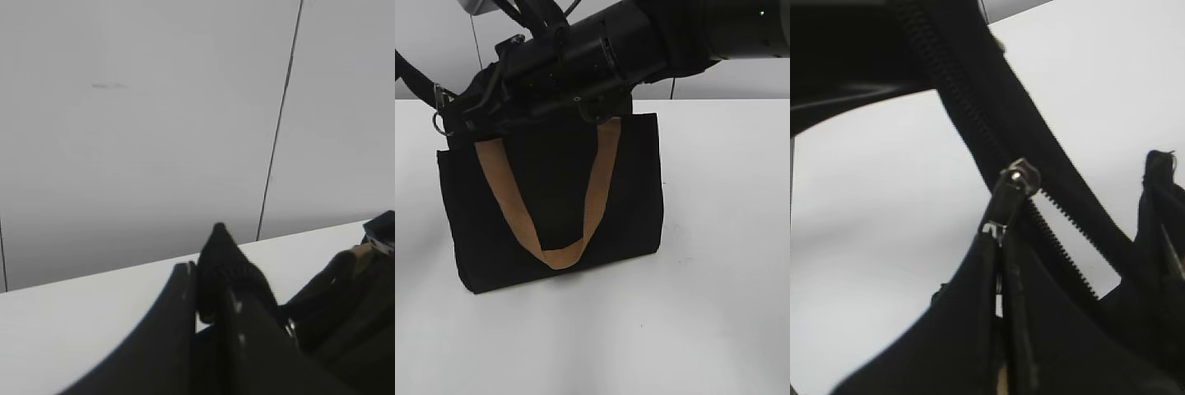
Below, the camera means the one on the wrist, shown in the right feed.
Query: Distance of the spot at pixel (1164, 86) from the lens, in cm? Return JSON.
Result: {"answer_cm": 39.9}
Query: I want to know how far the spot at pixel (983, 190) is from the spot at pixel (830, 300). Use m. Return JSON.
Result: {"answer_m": 0.170}
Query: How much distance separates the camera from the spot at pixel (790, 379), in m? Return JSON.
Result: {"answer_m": 0.347}
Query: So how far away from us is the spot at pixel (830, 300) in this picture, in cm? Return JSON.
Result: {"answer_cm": 37.6}
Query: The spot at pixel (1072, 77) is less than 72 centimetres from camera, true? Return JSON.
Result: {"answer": true}
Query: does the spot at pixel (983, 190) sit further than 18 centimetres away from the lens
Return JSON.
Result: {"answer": true}
